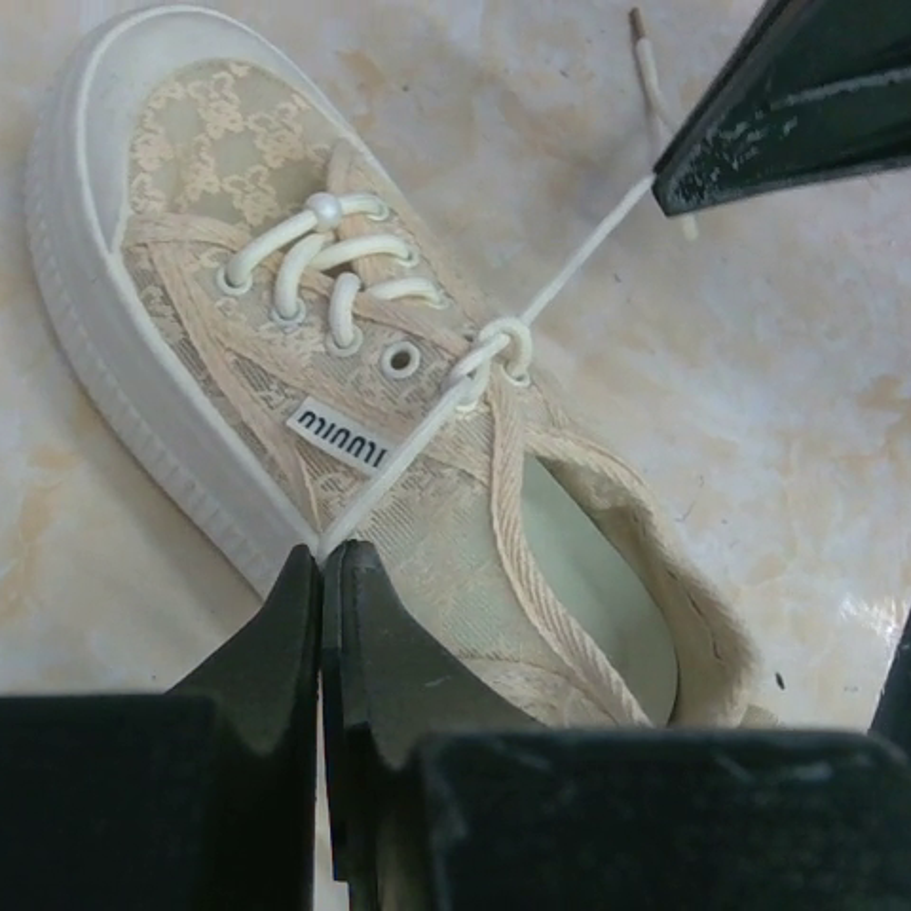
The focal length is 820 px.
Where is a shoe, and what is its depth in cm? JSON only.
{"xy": [319, 393], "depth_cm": 19.3}
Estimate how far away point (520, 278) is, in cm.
28.9
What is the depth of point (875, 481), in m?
0.31
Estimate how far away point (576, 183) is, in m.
0.31
